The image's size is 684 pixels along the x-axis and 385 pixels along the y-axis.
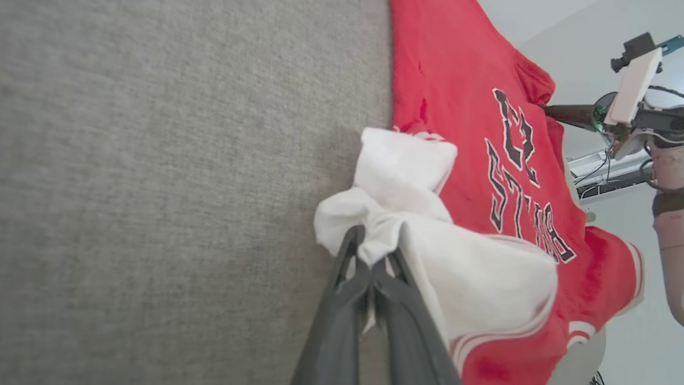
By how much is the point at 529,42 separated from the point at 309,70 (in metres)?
0.75

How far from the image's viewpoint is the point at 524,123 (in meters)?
0.30

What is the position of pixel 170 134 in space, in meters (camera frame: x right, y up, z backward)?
(-0.048, 0.016, -0.096)

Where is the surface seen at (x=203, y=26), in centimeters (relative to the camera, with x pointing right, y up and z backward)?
(-4.5, 5.4, -10.9)

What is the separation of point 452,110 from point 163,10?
6.24 inches

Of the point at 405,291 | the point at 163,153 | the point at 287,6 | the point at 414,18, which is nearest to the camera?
the point at 405,291

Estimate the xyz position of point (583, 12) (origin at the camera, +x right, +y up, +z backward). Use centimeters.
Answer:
(51.1, 38.1, -63.3)

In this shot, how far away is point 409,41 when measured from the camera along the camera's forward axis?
0.18 meters

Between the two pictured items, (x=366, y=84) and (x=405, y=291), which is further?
(x=366, y=84)

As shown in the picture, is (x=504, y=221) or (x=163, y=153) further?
(x=504, y=221)

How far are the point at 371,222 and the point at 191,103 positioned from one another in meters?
0.06

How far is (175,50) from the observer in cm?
10.1

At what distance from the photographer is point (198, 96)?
0.338ft

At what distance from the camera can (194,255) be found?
9.5 cm

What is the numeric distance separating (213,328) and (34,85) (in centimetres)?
7.4

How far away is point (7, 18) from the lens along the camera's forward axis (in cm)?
7.8

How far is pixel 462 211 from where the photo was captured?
0.19 metres

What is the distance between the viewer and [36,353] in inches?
2.89

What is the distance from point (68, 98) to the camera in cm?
8.3

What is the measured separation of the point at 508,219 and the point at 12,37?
0.858 feet

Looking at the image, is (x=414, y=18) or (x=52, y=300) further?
(x=414, y=18)

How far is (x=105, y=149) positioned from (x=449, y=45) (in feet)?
0.68

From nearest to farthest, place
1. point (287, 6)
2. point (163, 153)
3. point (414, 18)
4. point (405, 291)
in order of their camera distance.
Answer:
point (405, 291)
point (163, 153)
point (287, 6)
point (414, 18)
